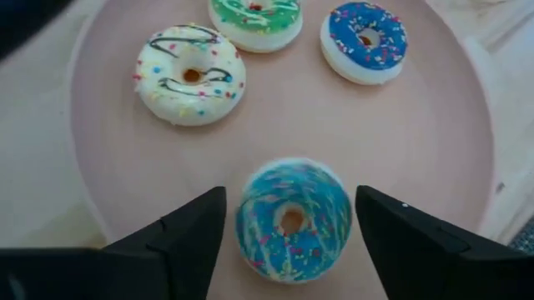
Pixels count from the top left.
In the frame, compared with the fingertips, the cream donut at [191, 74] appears higher.
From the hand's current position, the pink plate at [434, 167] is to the right.
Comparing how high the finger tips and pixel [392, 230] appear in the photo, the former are higher.
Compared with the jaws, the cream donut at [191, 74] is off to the left.
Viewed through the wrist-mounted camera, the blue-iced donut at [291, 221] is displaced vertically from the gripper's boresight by 5 mm down.
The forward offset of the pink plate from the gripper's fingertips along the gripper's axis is 31 mm.
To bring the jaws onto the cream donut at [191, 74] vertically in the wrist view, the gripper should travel 47 mm up.
